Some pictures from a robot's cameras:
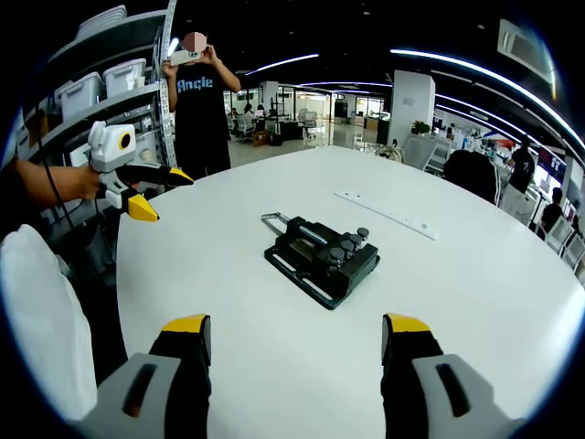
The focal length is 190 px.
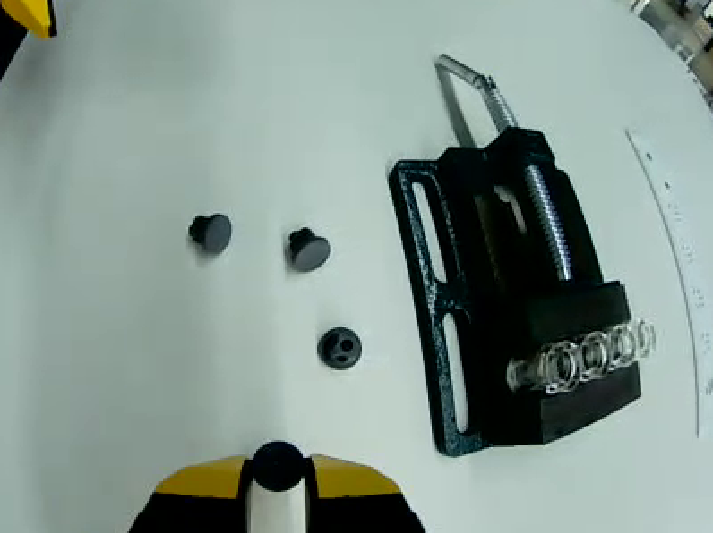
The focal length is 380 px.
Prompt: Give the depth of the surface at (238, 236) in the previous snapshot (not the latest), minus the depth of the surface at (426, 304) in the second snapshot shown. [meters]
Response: 0.193 metres

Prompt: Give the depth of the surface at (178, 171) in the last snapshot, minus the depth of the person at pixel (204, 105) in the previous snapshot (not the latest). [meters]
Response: -0.693 metres

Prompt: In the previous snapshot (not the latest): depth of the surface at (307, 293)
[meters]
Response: 0.264 metres

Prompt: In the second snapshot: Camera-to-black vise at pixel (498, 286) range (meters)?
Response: 0.167 metres

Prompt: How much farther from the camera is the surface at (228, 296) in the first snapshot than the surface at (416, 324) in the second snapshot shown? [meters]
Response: 0.074 metres

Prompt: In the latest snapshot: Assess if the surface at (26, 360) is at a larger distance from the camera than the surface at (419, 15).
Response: no

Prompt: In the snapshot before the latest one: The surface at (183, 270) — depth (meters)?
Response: 0.290 metres

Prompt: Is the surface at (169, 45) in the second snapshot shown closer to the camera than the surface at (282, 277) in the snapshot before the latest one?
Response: yes

